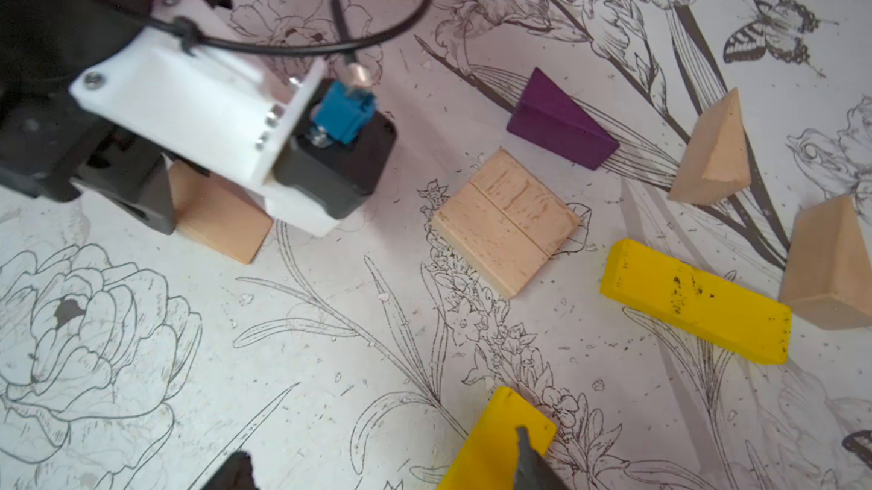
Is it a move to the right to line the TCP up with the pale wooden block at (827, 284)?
yes
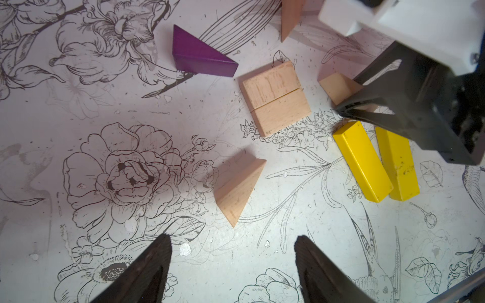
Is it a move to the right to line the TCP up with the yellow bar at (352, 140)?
yes
